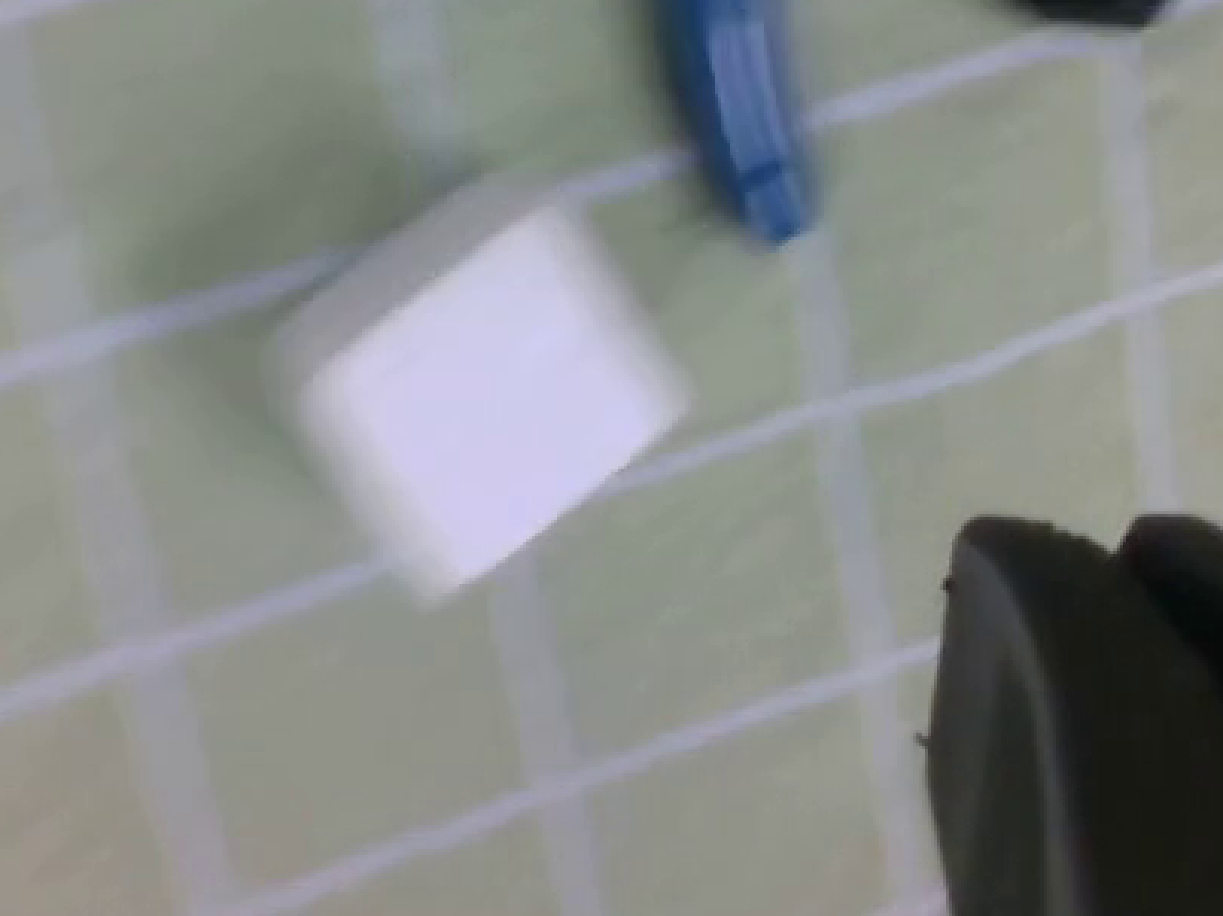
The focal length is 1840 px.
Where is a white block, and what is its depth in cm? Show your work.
Position in the image: (482, 384)
Opposite edges: (380, 245), (571, 512)
Size in pixels = sqrt((571 - 380)^2 + (512 - 245)^2) = 328 px
Real size: about 4.0 cm
Depth = focal length * real size / size in pixels = 1840 * 4.0 / 328 = 22.4 cm
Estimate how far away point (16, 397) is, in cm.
22.3
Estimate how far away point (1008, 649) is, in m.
0.102
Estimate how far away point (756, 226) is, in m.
0.241
